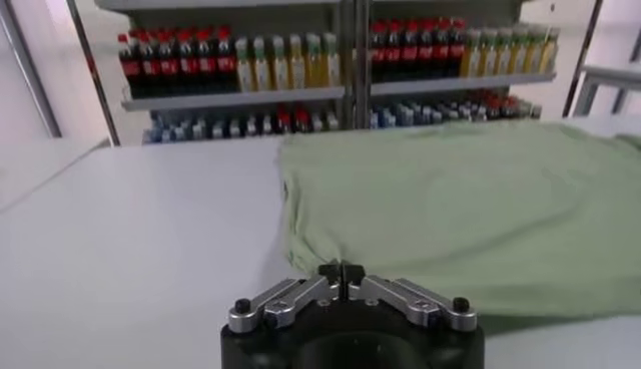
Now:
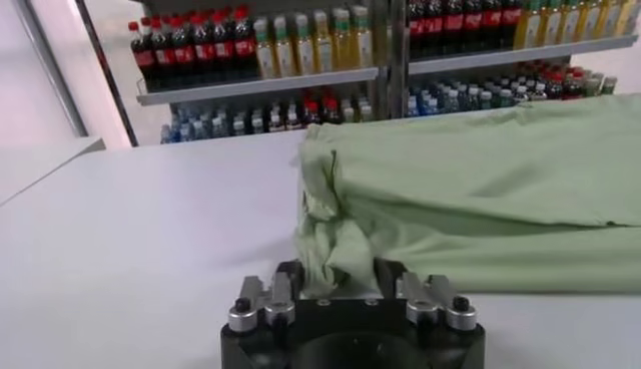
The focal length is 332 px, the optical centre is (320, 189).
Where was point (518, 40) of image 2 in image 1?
[463, 71]
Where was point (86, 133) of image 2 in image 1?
[60, 134]
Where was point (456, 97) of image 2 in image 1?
[412, 116]
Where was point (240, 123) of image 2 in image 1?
[219, 131]
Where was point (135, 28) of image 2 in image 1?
[124, 40]
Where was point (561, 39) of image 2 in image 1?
[497, 72]
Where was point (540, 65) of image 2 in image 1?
[483, 93]
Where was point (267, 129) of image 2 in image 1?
[244, 137]
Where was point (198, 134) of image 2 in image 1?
[180, 139]
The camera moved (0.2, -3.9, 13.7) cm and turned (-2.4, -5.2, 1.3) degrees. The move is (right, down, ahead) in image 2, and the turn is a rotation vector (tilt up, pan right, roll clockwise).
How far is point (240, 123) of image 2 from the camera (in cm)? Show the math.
Same point in image 1: (219, 131)
Lens distortion: small
Corrected for the turn = (219, 131) rotated by (2.4, 5.2, -1.3) degrees = (249, 120)
Parallax in x = 249 - 240 = 9 px, too small to triangulate
Depth by eye ≈ 128.5 cm
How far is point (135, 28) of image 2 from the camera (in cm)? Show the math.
Same point in image 1: (124, 40)
Lens distortion: small
Corrected for the turn = (124, 40) rotated by (2.4, 5.2, -1.3) degrees = (156, 35)
Parallax in x = 156 - 135 = 21 px
Pixels from centre = 156 - 320 = -164 px
Depth = (focal length · move right - pixels from centre · move ahead) / parallax = (332 · 0.2 - (-164) · 13.7) / 21 = (66.4 - (-2246.8)) / 21 = 2313.2 / 21 = 110.2 cm
